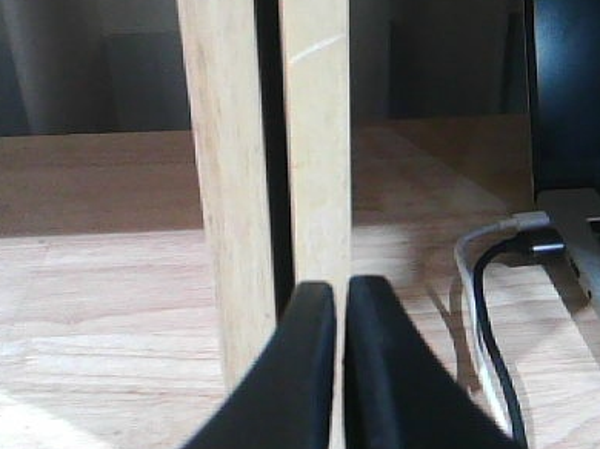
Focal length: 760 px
Say how much deeper the surface at (88, 294) sits than the surface at (273, 309). Give it in m.
0.157 m
The surface at (76, 311) — depth, in m?
0.375 m
In the actual world, the surface at (114, 209) is how far from the surface at (76, 311), in m?
0.087 m
